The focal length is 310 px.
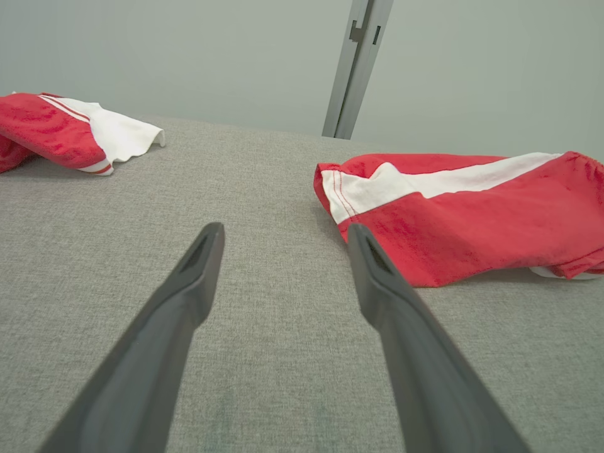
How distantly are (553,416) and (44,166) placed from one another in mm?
435

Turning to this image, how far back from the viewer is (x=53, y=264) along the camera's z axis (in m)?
0.189

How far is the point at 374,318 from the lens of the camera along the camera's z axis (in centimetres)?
8.5

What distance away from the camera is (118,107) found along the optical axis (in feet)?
2.114

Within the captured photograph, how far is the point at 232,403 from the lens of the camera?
15.8cm

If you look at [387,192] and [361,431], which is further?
[387,192]

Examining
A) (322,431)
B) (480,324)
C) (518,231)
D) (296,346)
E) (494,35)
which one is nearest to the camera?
(322,431)

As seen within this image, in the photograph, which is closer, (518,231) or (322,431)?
(322,431)

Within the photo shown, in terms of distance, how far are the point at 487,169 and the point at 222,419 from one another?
12.60 inches

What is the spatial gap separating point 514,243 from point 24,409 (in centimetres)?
32.6

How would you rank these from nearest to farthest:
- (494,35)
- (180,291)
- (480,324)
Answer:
(180,291)
(480,324)
(494,35)

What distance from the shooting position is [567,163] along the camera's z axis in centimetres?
32.7

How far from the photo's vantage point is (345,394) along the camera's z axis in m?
0.173

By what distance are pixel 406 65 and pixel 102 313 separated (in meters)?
0.741

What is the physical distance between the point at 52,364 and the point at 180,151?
0.784ft

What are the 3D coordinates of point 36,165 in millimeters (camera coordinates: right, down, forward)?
(-252, -58, 265)

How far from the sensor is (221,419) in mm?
152

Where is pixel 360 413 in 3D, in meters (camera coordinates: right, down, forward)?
(0.031, 0.100, 0.168)

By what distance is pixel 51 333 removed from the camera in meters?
0.159

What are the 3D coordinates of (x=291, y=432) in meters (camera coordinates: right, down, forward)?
(-0.005, 0.104, 0.155)

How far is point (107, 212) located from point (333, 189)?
0.182m

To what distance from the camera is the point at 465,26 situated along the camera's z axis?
647mm

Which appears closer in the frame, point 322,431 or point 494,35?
point 322,431
